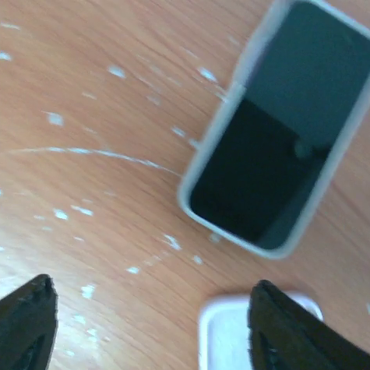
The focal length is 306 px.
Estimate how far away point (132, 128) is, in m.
0.185
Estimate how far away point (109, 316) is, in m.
0.185
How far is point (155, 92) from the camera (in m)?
0.186
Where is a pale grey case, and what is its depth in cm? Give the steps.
Pixel: (283, 131)
Endpoints: (227, 94), (343, 155)
Size in pixels = √((343 − 227)² + (155 − 94)²) = 131 px
True size ≈ 7.9 cm
Depth = focal length × true size ÷ size in pixels = 306 × 7.9 ÷ 131 = 18.5 cm
